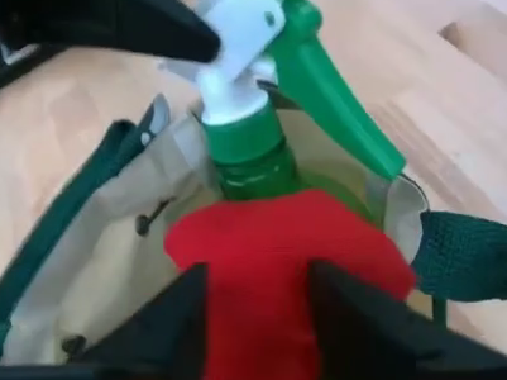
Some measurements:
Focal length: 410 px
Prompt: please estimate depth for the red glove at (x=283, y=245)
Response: Around 11 cm.

